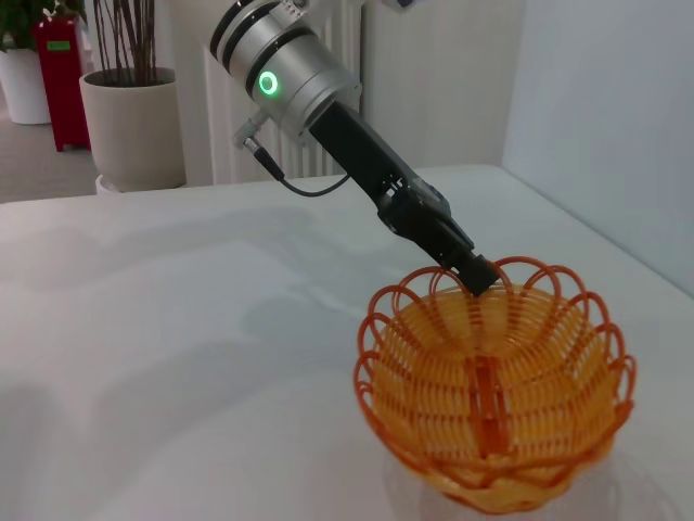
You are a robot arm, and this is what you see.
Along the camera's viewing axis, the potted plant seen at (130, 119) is 1.937 m out.
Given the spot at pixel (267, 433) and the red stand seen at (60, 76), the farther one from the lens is the red stand seen at (60, 76).
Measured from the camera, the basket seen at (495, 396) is 0.395 m away.
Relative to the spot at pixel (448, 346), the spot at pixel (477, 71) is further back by 0.614 m.
